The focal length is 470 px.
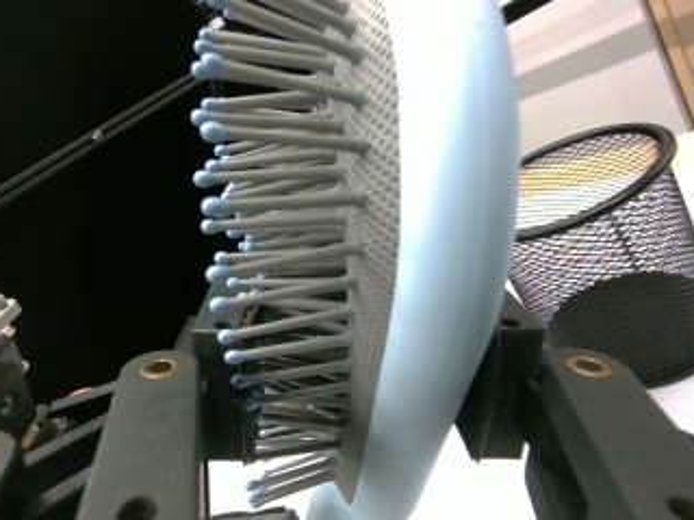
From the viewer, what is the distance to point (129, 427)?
2.38 inches

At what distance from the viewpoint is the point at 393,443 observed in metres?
0.078

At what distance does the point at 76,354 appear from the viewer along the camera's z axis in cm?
118.0

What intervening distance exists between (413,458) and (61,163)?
1.295 metres

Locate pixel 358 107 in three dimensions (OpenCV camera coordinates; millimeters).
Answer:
(2, -24, 73)

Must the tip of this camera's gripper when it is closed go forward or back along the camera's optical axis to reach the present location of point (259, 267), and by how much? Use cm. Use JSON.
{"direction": "back", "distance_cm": 2.8}

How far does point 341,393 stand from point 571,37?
1.473 m

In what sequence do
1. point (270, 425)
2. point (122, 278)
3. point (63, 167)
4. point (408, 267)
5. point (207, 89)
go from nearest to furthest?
point (408, 267) < point (270, 425) < point (63, 167) < point (122, 278) < point (207, 89)

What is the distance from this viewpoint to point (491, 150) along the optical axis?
0.060 m

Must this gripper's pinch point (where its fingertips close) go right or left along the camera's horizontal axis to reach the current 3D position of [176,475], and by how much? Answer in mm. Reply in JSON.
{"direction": "left", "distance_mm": 19}

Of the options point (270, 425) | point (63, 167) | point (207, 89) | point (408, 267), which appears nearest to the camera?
point (408, 267)

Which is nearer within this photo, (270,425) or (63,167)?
(270,425)

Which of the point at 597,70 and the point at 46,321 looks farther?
the point at 597,70

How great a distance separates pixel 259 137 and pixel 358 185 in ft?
0.066

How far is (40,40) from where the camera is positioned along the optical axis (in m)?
1.115

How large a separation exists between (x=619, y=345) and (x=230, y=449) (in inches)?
7.74

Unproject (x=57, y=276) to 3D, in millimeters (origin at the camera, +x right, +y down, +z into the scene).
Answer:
(-744, 42, 1149)

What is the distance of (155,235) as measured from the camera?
130.1 cm

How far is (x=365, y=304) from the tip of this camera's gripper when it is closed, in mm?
37

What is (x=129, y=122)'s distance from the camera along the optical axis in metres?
1.210

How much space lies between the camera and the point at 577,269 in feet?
0.674

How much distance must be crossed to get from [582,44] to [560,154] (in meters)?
1.259

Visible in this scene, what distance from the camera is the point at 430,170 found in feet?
0.203

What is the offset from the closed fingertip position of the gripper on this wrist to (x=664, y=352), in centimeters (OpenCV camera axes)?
(13.9, 3.4, 10.5)

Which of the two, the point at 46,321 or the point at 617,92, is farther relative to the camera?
the point at 617,92

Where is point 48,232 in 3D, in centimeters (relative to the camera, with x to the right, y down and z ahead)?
(-75.3, -6.9, 112.6)
